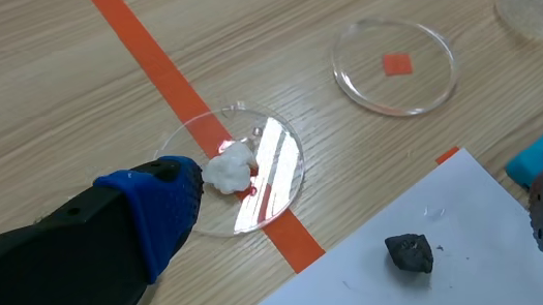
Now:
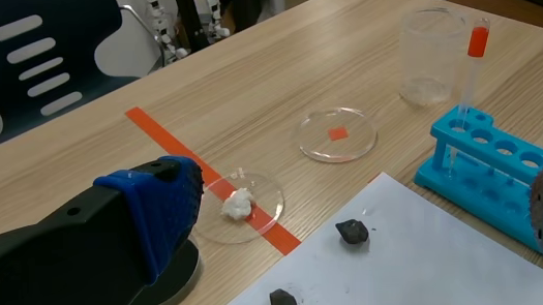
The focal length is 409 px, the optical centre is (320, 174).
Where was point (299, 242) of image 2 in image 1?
[321, 251]
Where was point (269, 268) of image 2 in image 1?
[270, 292]
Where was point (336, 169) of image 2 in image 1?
[390, 126]
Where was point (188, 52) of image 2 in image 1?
out of view
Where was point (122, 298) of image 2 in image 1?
on the gripper
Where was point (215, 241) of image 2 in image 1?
hidden
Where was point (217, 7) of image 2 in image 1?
out of view
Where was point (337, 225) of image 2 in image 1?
[388, 241]
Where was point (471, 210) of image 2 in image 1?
out of view
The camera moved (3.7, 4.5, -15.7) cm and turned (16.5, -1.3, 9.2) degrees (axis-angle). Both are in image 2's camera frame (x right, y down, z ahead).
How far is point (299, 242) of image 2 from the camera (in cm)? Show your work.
In image 1: (321, 251)
Lens distortion: small
With the camera's turn undone = (321, 251) rotated by (-16.5, 1.3, -9.2) degrees = (355, 381)
Parallax in y = 381 − 242 = 139 px
Pixels from centre = 381 − 174 = 207 px
Depth = (focal length × move down − pixels from centre × move ahead) / parallax = (409 × 4.5 − 207 × (-15.7)) / 139 = (1840.5 − (-3249.9)) / 139 = 5090.4 / 139 = 36.6 cm
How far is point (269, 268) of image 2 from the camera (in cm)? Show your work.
In image 1: (270, 292)
Lens distortion: small
With the camera's turn undone = (270, 292) rotated by (-16.5, 1.3, -9.2) degrees = (306, 442)
Parallax in y = 442 − 268 = 174 px
Pixels from centre = 442 − 174 = 268 px
Depth = (focal length × move down − pixels from centre × move ahead) / parallax = (409 × 4.5 − 268 × (-15.7)) / 174 = (1840.5 − (-4207.6)) / 174 = 6048.1 / 174 = 34.8 cm
